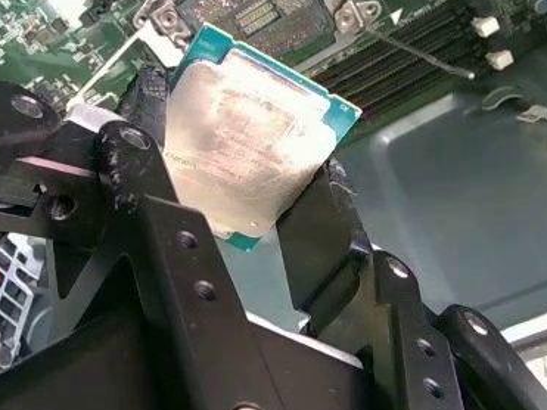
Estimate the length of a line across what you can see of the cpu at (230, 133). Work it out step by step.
Actual size ≈ 4.2 cm
Opposite edges: (170, 93), (308, 185)
Size in pixels = sqrt((308 - 170)^2 + (185 - 93)^2) = 166 px
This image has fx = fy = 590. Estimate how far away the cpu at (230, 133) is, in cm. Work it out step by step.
Distance from the camera = focal length * actual size / size in pixels = 590 * 4.2 / 166 = 14.9 cm
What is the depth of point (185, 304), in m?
0.075
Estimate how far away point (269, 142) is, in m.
0.143
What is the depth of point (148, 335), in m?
0.076
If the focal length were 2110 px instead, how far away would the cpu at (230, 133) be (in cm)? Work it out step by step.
Distance from the camera = focal length * actual size / size in pixels = 2110 * 4.2 / 166 = 53.4 cm
